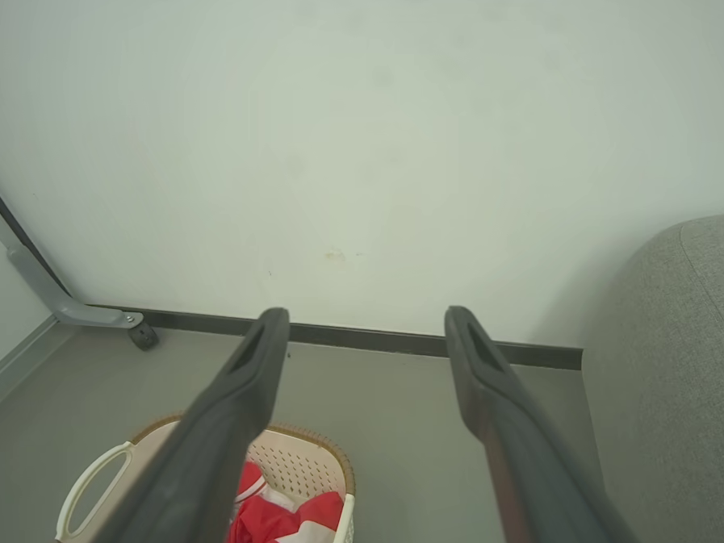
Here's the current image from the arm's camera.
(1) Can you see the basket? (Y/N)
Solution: Y
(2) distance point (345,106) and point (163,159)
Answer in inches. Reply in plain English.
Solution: Roughly 11.7 in in a straight line.
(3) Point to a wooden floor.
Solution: I can't answer that: there isn't a wooden floor in the photo.
